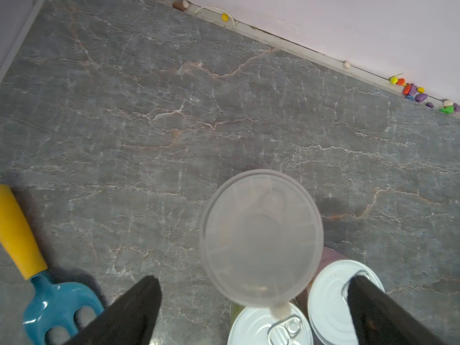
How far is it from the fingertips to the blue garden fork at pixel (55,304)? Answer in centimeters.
24.8 cm
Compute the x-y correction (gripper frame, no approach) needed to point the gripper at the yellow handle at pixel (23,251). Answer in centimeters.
23.7 cm to the left / 7.3 cm down
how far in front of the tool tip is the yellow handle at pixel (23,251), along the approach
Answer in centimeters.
8.7 cm
